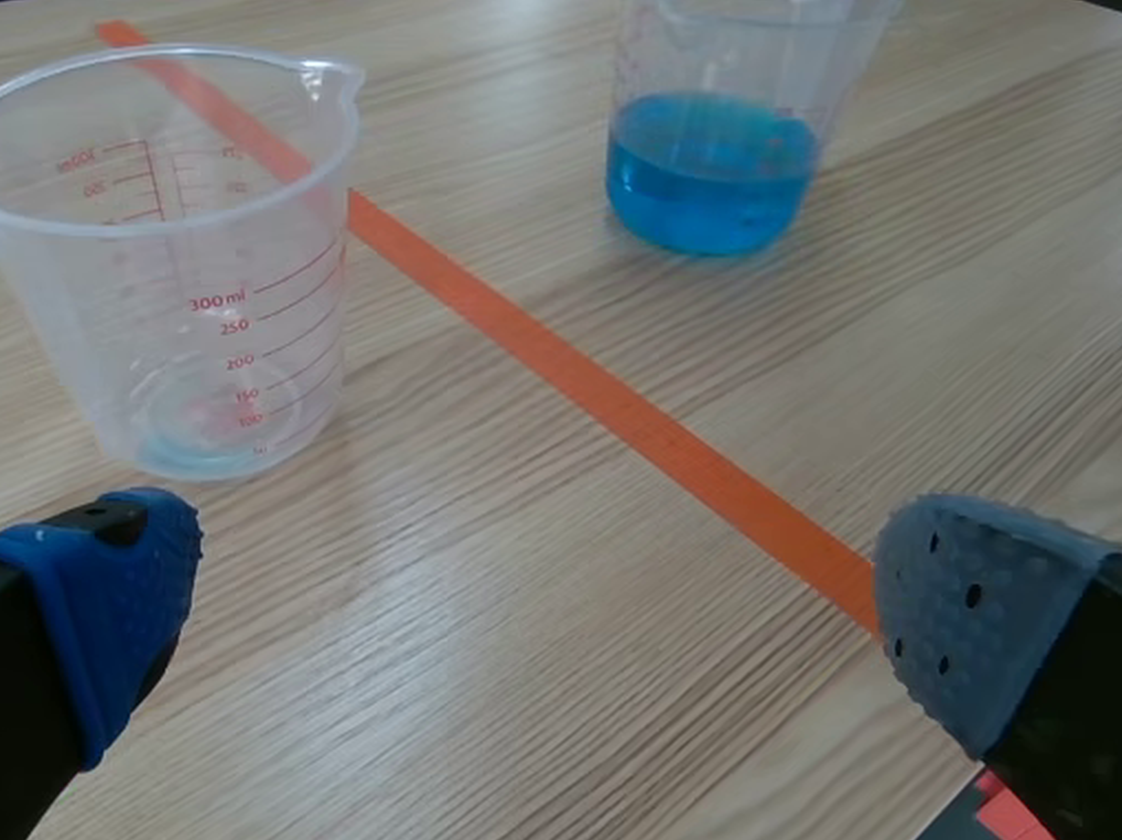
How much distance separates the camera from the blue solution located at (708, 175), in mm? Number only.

305

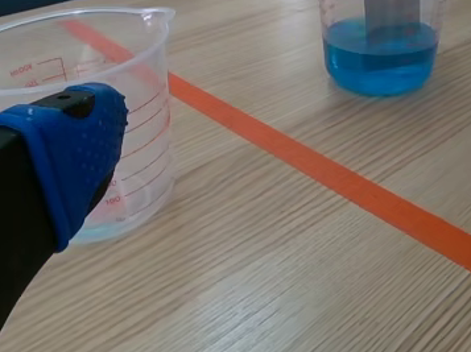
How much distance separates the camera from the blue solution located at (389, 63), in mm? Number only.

337

